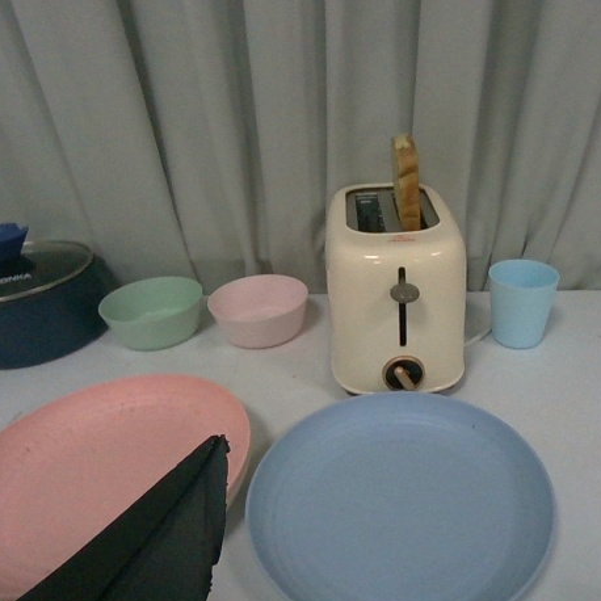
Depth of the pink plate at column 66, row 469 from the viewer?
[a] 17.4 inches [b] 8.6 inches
[a] 17.4 inches
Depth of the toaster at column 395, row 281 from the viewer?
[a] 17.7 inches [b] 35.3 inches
[a] 17.7 inches
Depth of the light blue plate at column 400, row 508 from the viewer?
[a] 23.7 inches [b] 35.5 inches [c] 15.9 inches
[c] 15.9 inches
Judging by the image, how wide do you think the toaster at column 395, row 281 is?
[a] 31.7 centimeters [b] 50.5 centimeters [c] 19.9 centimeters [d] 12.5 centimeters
[d] 12.5 centimeters
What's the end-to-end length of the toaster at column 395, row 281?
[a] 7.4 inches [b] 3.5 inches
[a] 7.4 inches
